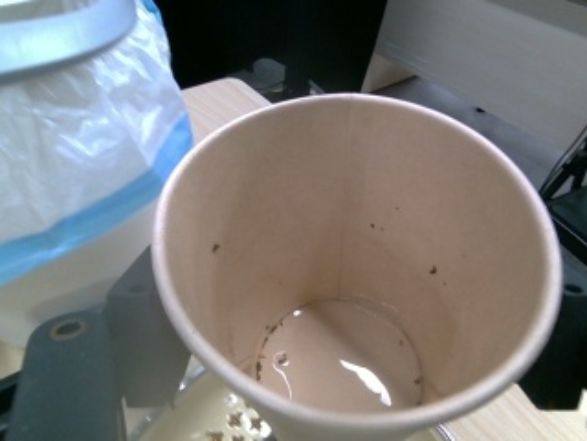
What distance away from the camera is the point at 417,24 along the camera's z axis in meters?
1.602

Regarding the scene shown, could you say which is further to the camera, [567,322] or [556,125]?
[556,125]

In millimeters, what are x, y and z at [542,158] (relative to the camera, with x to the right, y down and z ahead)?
(1090, -270, 1723)

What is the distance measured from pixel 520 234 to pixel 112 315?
7.7 cm

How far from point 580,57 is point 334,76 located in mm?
811

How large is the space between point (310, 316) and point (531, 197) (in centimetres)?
10.6

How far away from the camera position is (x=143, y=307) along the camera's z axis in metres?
0.070

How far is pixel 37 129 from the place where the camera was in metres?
0.190

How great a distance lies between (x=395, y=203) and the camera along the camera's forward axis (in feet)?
0.372

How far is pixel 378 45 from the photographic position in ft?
5.915

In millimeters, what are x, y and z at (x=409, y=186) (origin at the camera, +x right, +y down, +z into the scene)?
(31, -9, 105)

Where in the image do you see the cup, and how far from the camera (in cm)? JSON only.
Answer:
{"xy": [351, 228], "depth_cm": 13.4}

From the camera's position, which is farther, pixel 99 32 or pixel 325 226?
pixel 99 32

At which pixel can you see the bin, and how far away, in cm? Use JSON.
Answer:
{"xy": [21, 138], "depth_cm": 18.7}

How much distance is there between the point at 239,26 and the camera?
1632mm

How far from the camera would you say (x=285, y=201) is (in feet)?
0.381

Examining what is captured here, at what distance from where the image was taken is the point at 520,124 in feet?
4.812

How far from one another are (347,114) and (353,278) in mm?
78
